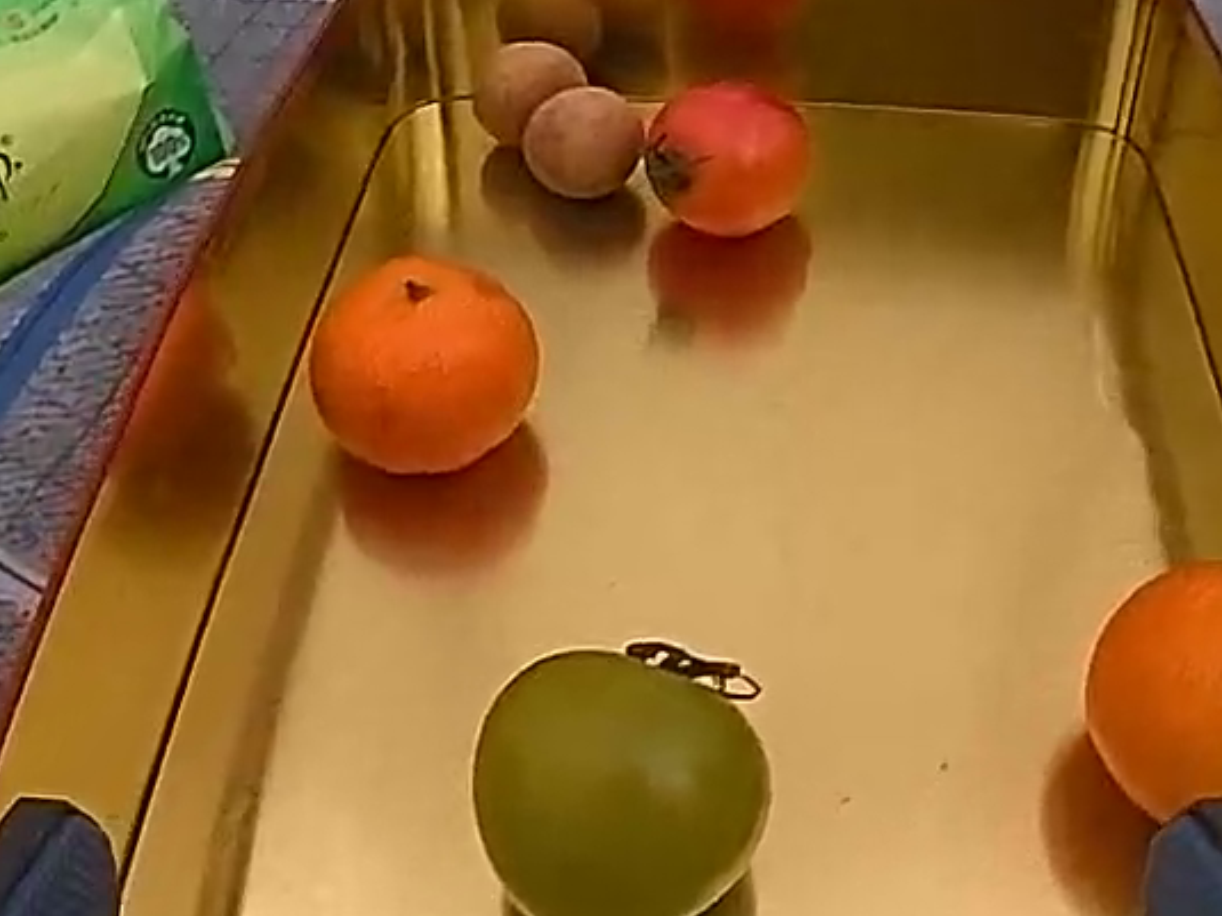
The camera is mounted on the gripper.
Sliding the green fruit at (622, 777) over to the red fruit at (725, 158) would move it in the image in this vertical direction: up.
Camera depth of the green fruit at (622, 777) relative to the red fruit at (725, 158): closer.
